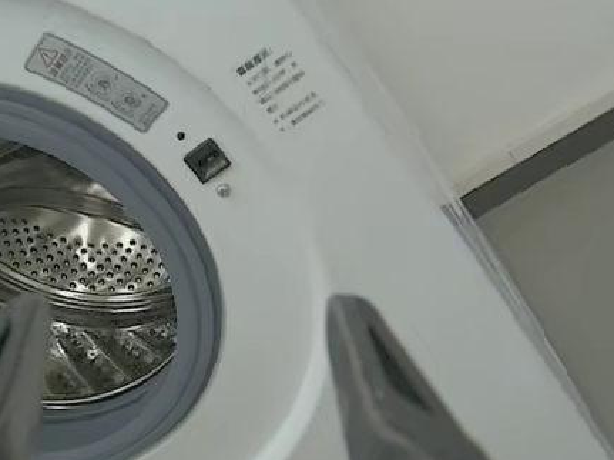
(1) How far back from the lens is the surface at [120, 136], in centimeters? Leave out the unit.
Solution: 43.4
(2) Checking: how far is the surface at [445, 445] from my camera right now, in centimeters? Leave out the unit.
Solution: 8.6
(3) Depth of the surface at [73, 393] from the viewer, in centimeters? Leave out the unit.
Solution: 60.1
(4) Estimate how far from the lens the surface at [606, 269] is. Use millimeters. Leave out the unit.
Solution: 897
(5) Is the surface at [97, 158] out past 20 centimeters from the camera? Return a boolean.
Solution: true
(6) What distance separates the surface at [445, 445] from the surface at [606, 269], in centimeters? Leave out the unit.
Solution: 87.4
